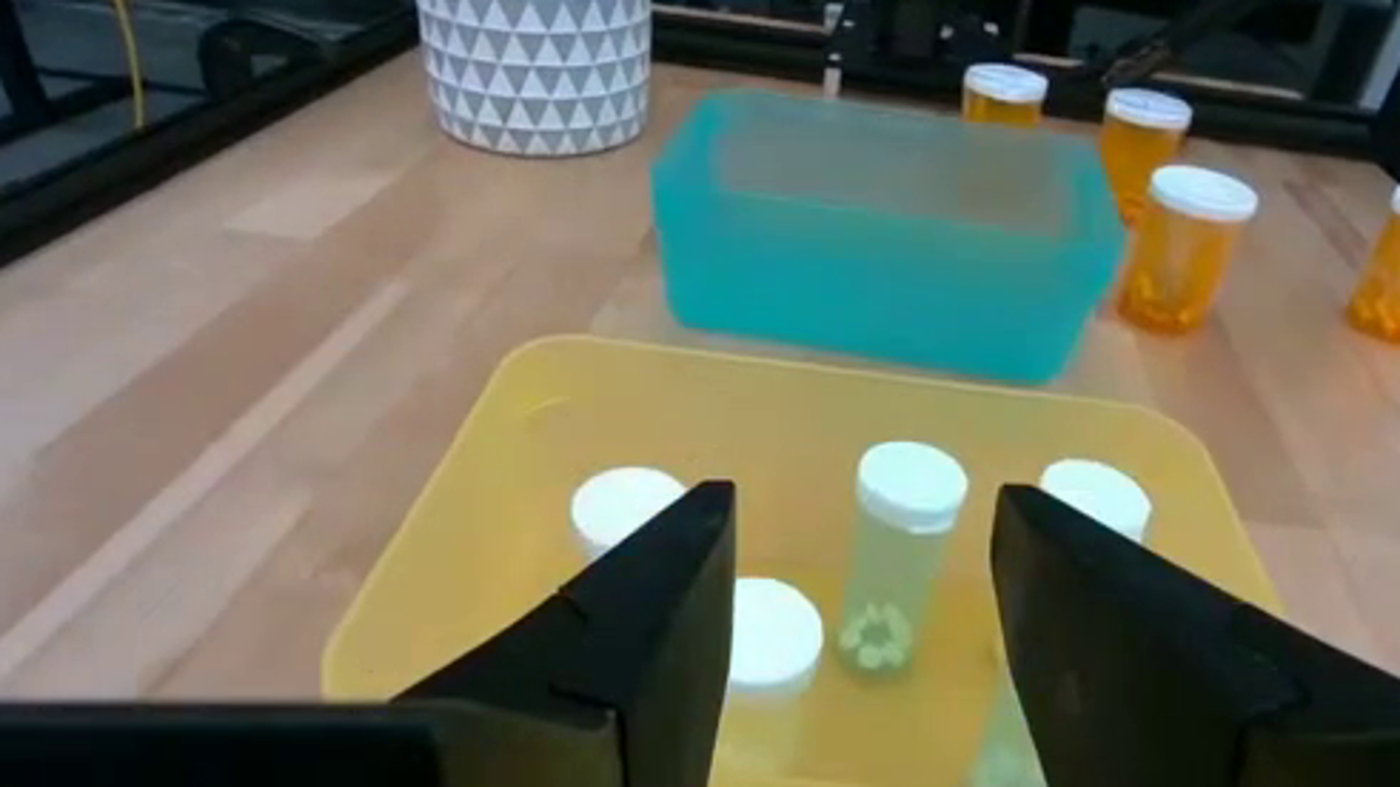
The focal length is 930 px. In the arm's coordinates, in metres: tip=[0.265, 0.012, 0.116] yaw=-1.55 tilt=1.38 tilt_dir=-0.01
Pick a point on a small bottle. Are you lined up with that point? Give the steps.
Small bottle: pixel (910, 477)
Spot straight below the gripper: below the picture
Gap right in the picture ~ 0.029 m
Gap up in the picture ~ 0.096 m
Picture right, in the arm's axes = (cos(yaw), sin(yaw)) = (cos(-1.55), sin(-1.55)) = (0.021, -1.000)
Picture up, in the arm's axes = (-sin(yaw), cos(yaw)) = (1.000, 0.021)
Move = gap right * picture right + gap up * picture up = 0.029 * (0.021, -1.000) + 0.096 * (1.000, 0.021) = (0.097, -0.027) m
Target = tip + move = (0.265, 0.012) + (0.097, -0.027) = (0.362, -0.015) m
Length of the move = sqrt(0.097**2 + (-0.027)**2) = 0.101 m
Lined up (within 0.02 m)? 0.101 >= 0.02, so no
